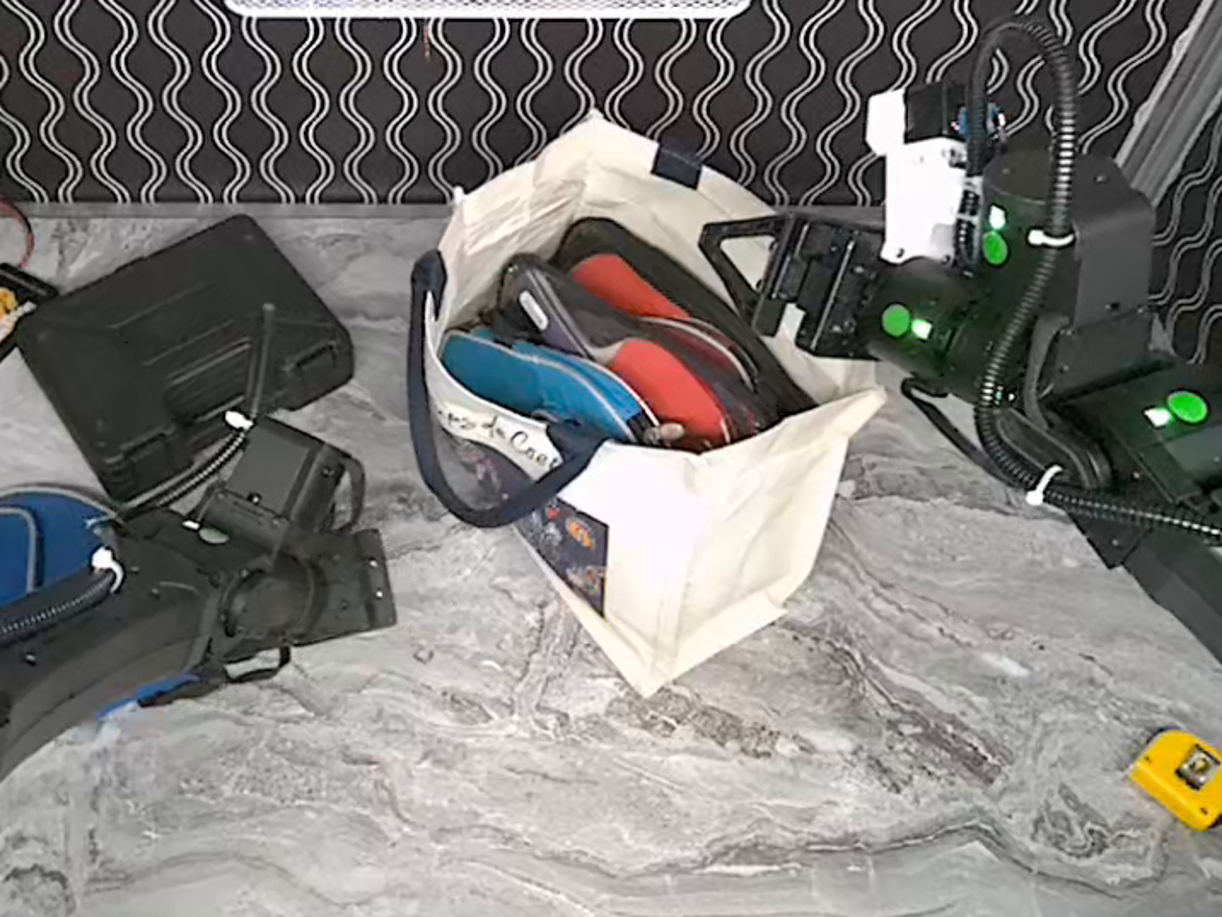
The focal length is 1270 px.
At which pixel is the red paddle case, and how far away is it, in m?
(692, 371), 0.878 m
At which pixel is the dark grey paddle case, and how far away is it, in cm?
(611, 280), 99.4 cm
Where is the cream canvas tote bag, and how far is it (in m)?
(598, 371), 0.878 m
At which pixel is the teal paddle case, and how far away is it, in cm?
(507, 373), 95.5 cm
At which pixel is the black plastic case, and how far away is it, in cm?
(120, 357), 104.7 cm
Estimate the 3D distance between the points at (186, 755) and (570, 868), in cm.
27.8
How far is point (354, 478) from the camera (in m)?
0.77
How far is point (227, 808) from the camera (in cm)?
87.6
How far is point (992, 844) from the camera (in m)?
0.86
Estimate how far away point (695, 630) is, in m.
0.93
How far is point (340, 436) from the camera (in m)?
1.07
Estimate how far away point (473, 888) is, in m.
0.84
